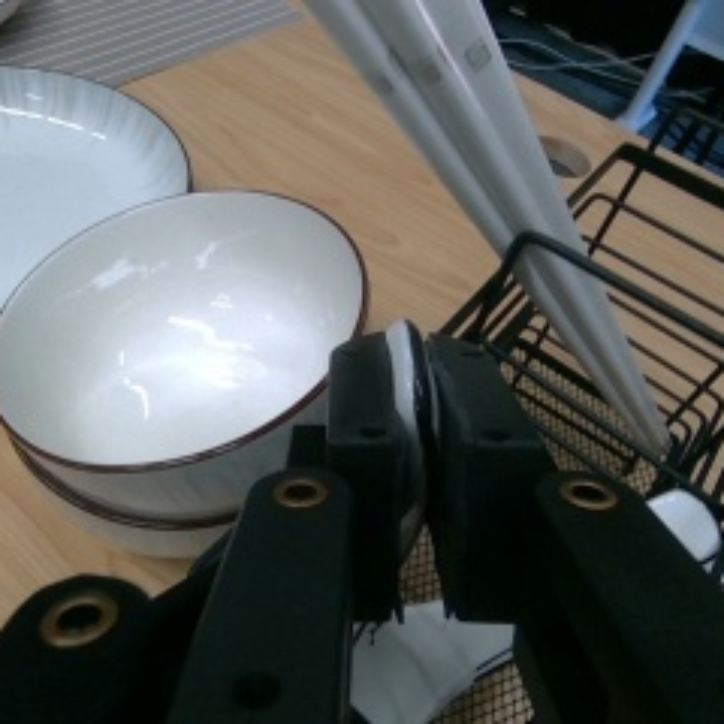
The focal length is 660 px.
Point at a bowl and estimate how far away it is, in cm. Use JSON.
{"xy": [170, 330], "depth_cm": 23.4}
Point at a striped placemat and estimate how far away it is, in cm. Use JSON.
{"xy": [107, 40], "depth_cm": 45.4}
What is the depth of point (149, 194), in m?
0.330
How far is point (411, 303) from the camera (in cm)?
34.1
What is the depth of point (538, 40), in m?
2.025
